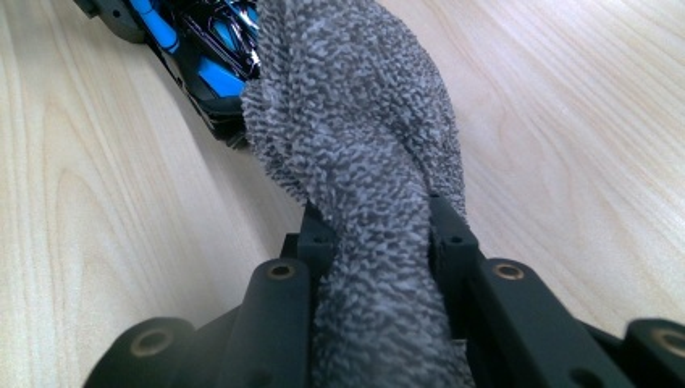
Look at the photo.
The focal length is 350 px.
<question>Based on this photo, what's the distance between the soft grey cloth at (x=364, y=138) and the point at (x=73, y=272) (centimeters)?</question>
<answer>12.0 centimetres.</answer>
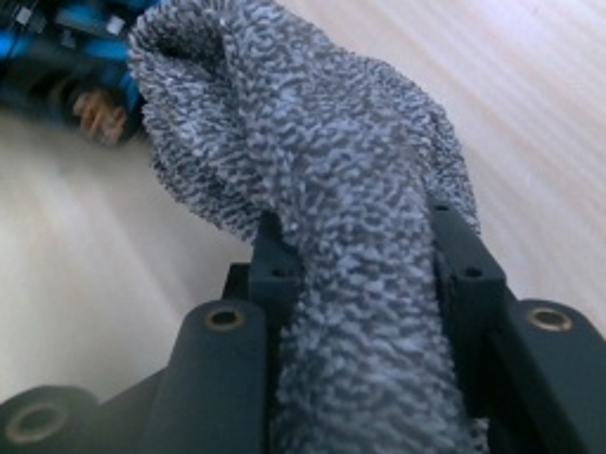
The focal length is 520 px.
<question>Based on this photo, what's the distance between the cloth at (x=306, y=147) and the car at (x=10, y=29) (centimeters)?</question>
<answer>13.0 centimetres.</answer>
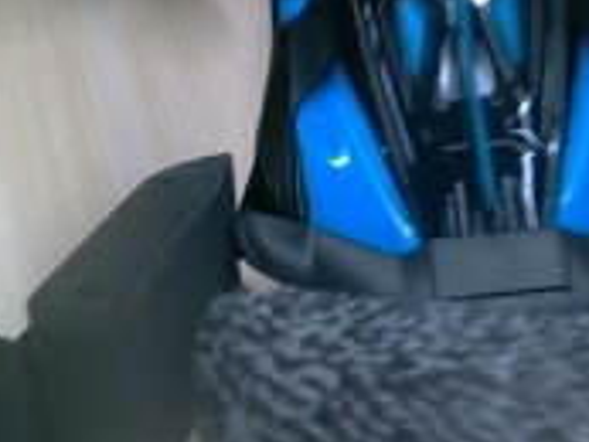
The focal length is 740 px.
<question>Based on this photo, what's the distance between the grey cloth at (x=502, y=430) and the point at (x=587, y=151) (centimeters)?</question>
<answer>3.9 centimetres.</answer>
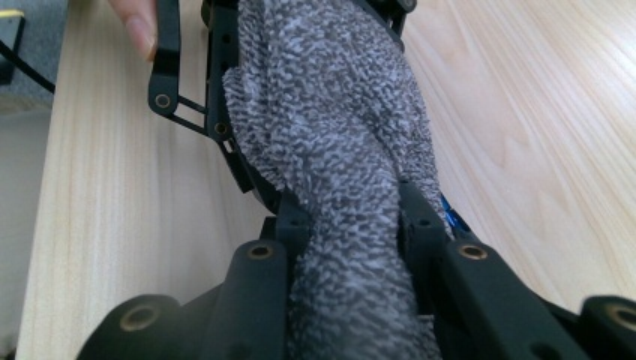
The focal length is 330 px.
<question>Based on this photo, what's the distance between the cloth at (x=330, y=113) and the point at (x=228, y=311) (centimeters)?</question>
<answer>5.9 centimetres.</answer>
